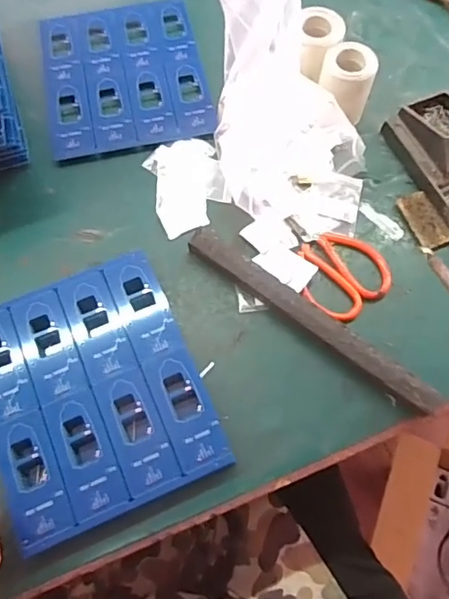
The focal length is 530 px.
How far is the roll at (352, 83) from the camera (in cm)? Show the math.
Edges: (370, 48), (347, 117)
Physical size ≈ 7.0 cm
Size in the image = √((370 - 347)² + (117 - 48)²) = 73 px
Depth = focal length × physical size / size in the image = 530 × 7.0 / 73 = 50.8 cm
